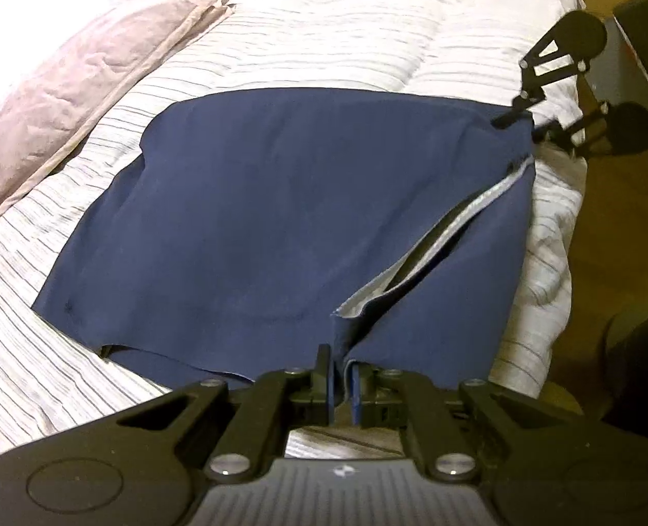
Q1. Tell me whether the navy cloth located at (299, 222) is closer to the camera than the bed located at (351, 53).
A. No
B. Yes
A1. B. Yes

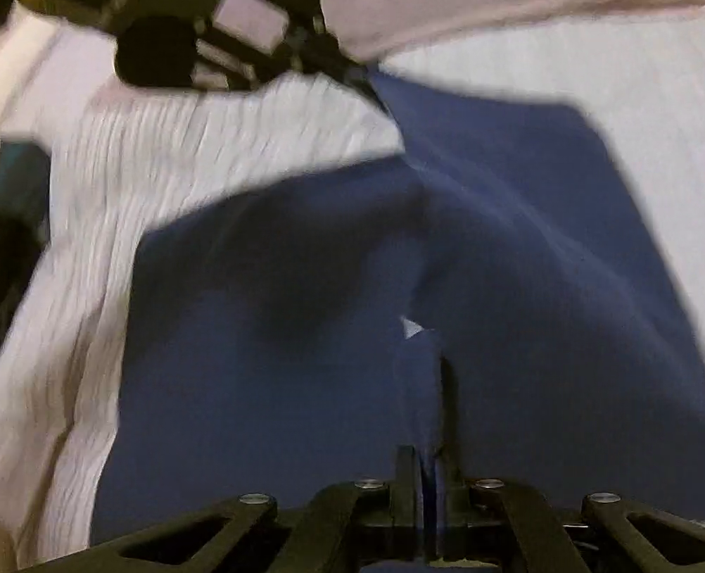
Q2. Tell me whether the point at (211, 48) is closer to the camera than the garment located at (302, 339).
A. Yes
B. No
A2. A. Yes

